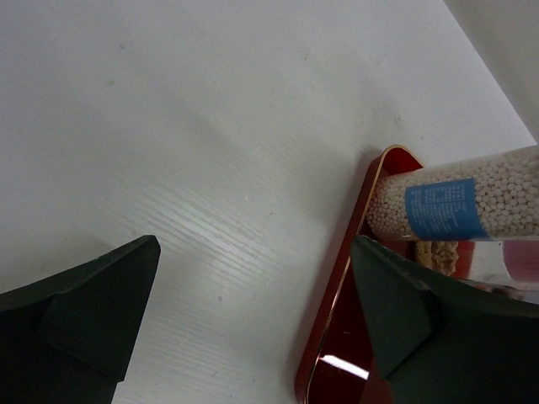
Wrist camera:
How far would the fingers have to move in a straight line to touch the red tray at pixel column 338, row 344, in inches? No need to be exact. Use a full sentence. The red tray at pixel column 338, row 344 lies roughly 6 in from the fingertips.
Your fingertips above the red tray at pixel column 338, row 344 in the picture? Yes.
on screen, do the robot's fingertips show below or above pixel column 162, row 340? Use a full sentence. The robot's fingertips appear above pixel column 162, row 340 in the image.
